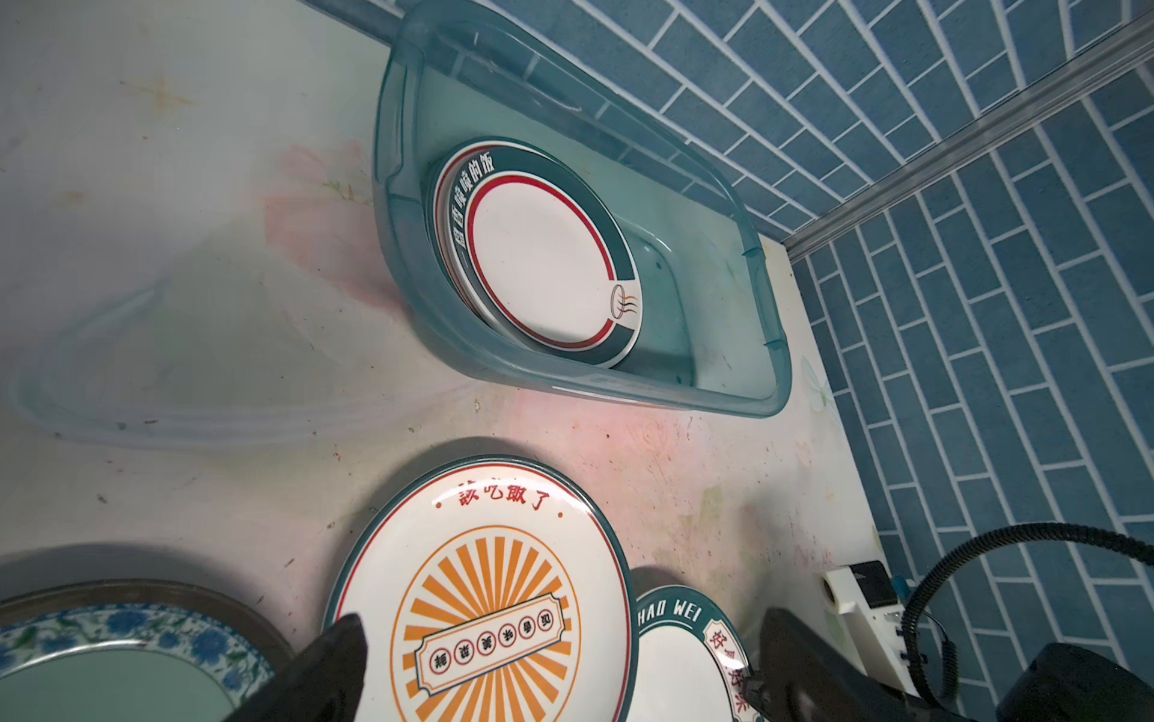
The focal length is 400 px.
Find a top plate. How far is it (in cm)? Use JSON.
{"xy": [531, 239], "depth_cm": 33.3}
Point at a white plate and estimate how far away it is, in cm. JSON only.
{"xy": [482, 582], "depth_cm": 24.5}
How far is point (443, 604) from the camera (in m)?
0.231
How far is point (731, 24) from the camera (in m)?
0.384
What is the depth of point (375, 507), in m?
0.226
